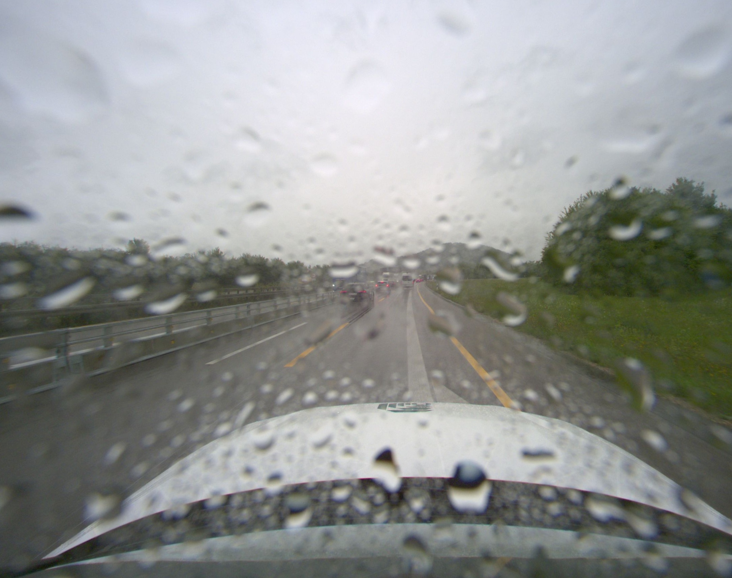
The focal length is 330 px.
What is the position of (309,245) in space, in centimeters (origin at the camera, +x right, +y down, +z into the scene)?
(-784, -626, 4858)

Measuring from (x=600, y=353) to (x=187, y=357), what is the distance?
964 cm

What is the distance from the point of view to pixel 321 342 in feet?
27.6

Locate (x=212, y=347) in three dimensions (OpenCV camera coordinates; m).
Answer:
(-4.05, 1.53, 9.36)

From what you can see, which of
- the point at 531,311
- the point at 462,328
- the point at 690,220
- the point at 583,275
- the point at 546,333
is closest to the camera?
the point at 690,220

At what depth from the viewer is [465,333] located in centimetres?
882

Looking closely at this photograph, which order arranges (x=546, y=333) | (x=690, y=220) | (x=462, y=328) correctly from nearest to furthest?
(x=690, y=220), (x=546, y=333), (x=462, y=328)

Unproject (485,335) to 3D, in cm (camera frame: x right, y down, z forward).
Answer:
(318, 122, 831)

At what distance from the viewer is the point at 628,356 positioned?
554cm

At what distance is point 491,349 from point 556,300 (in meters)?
17.5

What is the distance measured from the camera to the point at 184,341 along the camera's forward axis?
321 inches

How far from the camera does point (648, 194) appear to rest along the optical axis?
4620mm

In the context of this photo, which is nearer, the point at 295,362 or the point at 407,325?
the point at 295,362

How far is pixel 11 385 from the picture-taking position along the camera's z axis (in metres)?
4.92

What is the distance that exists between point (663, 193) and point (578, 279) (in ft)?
82.7

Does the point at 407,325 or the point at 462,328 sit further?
the point at 407,325

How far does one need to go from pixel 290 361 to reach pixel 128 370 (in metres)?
2.90

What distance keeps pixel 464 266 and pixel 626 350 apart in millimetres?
41491

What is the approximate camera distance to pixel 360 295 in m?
19.1

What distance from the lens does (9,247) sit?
1452 inches

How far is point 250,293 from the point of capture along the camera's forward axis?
11150mm

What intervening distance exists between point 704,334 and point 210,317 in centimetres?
1465

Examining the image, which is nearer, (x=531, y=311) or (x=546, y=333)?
(x=546, y=333)
